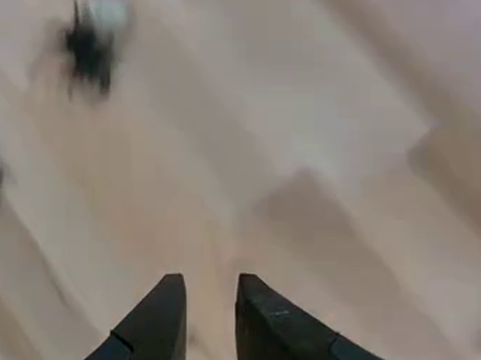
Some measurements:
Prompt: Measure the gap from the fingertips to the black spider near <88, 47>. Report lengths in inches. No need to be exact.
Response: about 6in

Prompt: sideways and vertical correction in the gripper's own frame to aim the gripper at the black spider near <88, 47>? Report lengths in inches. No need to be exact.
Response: 2in to the left and 2in up

